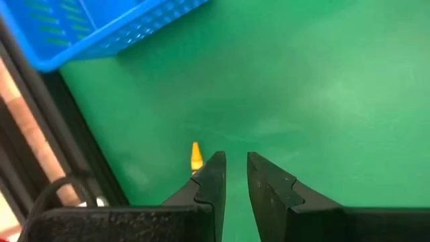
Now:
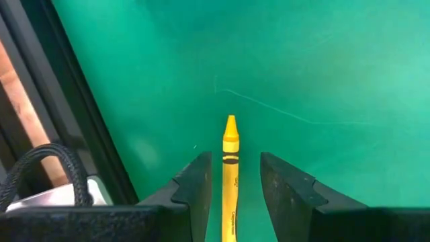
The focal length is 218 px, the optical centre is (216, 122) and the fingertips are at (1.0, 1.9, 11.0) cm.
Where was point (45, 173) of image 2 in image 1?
[58, 199]
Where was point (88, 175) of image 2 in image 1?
[96, 196]
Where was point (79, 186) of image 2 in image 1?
[91, 204]
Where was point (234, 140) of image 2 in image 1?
[197, 160]
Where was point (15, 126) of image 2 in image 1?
[35, 165]
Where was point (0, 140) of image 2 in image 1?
[25, 177]
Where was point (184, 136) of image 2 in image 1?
[164, 160]
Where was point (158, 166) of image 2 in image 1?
[148, 186]
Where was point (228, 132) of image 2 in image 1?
[194, 154]
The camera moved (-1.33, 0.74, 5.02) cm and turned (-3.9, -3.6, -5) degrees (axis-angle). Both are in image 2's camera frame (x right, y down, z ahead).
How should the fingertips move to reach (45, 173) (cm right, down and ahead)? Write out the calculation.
Match in image 1: (58, 199)
Lens distortion: small
Corrected for the turn = (58, 199) rotated by (3.9, 3.6, 5) degrees = (76, 167)
Disparity in x = 76 - 45 = 31 px
Pixels from centre = 76 - 216 = -140 px
Depth = (focal length * move right - pixels from centre * move ahead) / disparity = (218 * (-1.33) - (-140) * 5.02) / 31 = (-289.94 - (-702.8)) / 31 = 412.86 / 31 = 13.3 cm
Right of the camera ≈ -10.6 cm
Down from the camera ≈ 3.1 cm
From the fingertips = (right, down, depth) - fingertips = (-10.6, 3.1, 13.3) - (1.0, 1.9, 11.0) = (-11.6, 1.2, 2.3) cm
Between the fingers? no
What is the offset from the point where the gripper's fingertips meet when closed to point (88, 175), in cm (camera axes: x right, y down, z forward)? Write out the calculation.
Match in image 1: (96, 196)
Lens distortion: small
Corrected for the turn = (96, 196) rotated by (3.9, 3.6, 5) degrees = (110, 168)
Disparity in x = 110 - 88 = 22 px
Pixels from centre = 110 - 216 = -106 px
Depth = (focal length * move right - pixels from centre * move ahead) / disparity = (218 * (-1.33) - (-106) * 5.02) / 22 = (-289.94 - (-532.12)) / 22 = 242.18 / 22 = 11.0 cm
Right of the camera = (x - centre x) * depth / focal length = (88 - 216) * 11.0 / 218 = -6.5 cm
Down from the camera = (y - centre y) * depth / focal length = (175 - 122) * 11.0 / 218 = 2.7 cm
From the fingertips = (right, down, depth) - fingertips = (-6.5, 2.7, 11.0) - (1.0, 1.9, 11.0) = (-7.5, 0.8, 0.0) cm
Between the fingers? no
